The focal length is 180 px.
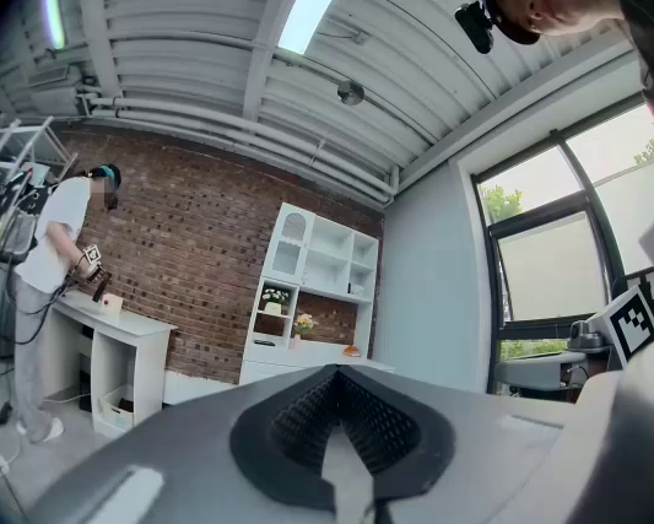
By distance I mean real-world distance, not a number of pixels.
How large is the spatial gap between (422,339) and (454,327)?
1.033ft

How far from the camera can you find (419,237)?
5.894 feet

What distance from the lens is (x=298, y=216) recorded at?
1.567 meters

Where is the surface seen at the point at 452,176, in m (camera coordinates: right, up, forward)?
(1.235, 0.888, 1.555)

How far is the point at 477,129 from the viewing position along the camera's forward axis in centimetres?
122.0

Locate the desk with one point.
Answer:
(295, 356)

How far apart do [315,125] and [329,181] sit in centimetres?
64.5

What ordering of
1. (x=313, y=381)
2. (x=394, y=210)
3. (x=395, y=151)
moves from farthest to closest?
(x=394, y=210)
(x=395, y=151)
(x=313, y=381)

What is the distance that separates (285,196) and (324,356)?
5.270ft

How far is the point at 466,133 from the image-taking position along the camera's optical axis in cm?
131.6

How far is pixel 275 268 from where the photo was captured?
4.556 ft

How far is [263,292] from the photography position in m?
1.477

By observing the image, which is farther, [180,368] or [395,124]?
[395,124]

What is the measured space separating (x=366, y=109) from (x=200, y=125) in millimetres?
1629

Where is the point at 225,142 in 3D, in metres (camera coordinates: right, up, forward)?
(-1.048, 1.228, 1.627)

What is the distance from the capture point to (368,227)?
2313mm

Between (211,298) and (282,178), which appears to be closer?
(211,298)

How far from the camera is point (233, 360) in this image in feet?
4.386
